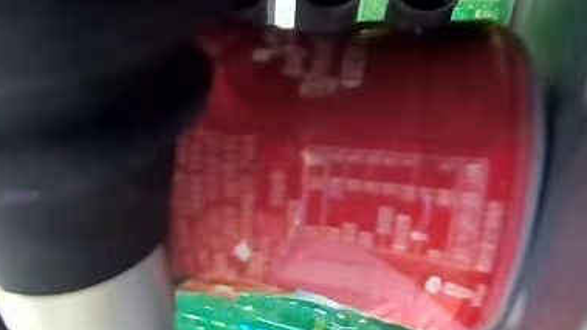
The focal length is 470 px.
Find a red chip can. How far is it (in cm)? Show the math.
Pixel: (357, 174)
Edge pixels: (335, 301), (380, 35)
Span in the image = √((380 - 335)² + (301 - 35)²) = 270 px
Actual span ≈ 5.6 cm
Depth = focal length · actual span / span in the image = 470 · 5.6 / 270 = 9.7 cm
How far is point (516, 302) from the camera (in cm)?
9.7
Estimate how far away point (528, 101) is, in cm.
8.8
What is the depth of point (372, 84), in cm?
9.3
